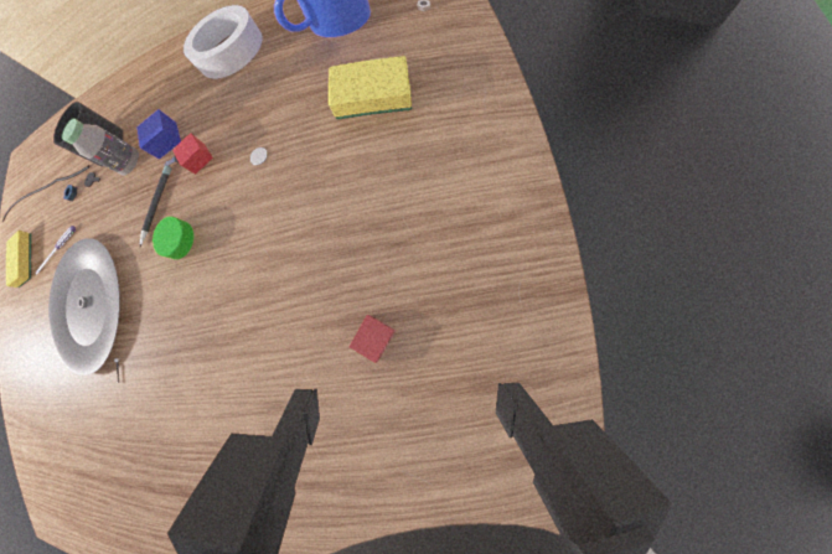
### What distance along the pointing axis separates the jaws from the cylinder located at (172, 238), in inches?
9.5 inches

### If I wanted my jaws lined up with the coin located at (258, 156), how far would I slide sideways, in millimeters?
156 millimeters to the left

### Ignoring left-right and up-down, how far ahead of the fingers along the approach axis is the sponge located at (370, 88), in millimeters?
242 millimeters

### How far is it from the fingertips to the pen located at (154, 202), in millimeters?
432 millimeters

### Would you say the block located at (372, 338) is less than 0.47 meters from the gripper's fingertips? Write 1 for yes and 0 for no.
1

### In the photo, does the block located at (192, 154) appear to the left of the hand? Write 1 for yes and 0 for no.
1

